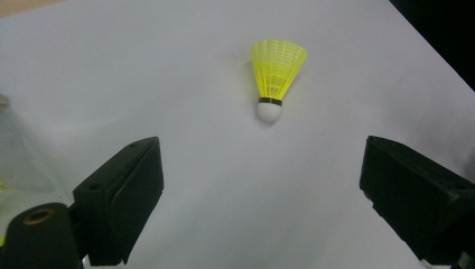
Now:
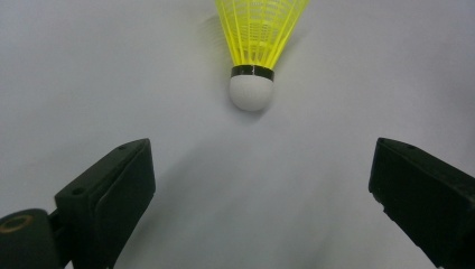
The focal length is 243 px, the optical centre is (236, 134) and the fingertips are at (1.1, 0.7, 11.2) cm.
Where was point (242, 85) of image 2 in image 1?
[264, 108]
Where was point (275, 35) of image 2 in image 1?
[284, 82]
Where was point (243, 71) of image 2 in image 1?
[265, 100]
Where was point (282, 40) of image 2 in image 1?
[288, 84]
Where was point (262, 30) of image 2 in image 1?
[277, 79]
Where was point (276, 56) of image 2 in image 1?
[283, 93]
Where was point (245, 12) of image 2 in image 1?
[269, 69]
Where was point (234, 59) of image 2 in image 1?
[261, 93]
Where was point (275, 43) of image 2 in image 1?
[283, 86]
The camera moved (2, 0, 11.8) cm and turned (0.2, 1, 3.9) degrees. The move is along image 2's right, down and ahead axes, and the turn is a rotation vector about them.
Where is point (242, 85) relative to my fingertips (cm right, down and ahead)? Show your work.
In image 1: (264, 108)
Lens distortion: small
With the camera's turn undone = (264, 108) rotated by (-0.2, -1, -3.9) degrees = (258, 107)
Shift in y = 107 - 85 = 22 px
Pixels from centre = 107 - 134 = -27 px
Depth = (focal length * move down - pixels from centre * move ahead) / shift = (243 * 0 - (-27) * 11.8) / 22 = (0 - (-318.6)) / 22 = 318.6 / 22 = 14.5 cm
Right of the camera = (x - centre x) * depth / focal length = (242 - 236) * 14.5 / 243 = 0.4 cm
Down from the camera = (y - centre y) * depth / focal length = (85 - 134) * 14.5 / 243 = -2.9 cm
Offset = (right, down, depth) - fingertips = (0.4, -2.9, 14.5) - (1.1, 0.7, 11.2) = (-0.7, -3.6, 3.3) cm
Between the fingers? no
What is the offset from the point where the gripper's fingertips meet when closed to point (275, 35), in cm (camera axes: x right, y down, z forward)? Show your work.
In image 1: (284, 82)
Lens distortion: small
With the camera's turn undone = (284, 82) rotated by (-0.2, -1, -3.9) degrees = (276, 80)
Shift in y = 80 - 35 = 45 px
Pixels from centre = 80 - 134 = -54 px
Depth = (focal length * move down - pixels from centre * move ahead) / shift = (243 * 0 - (-54) * 11.8) / 45 = (0 - (-637.2)) / 45 = 637.2 / 45 = 14.2 cm
Right of the camera = (x - centre x) * depth / focal length = (275 - 236) * 14.2 / 243 = 2.3 cm
Down from the camera = (y - centre y) * depth / focal length = (35 - 134) * 14.2 / 243 = -5.8 cm
Offset = (right, down, depth) - fingertips = (2.3, -5.8, 14.2) - (1.1, 0.7, 11.2) = (1.2, -6.5, 3.0) cm
Between the fingers? no
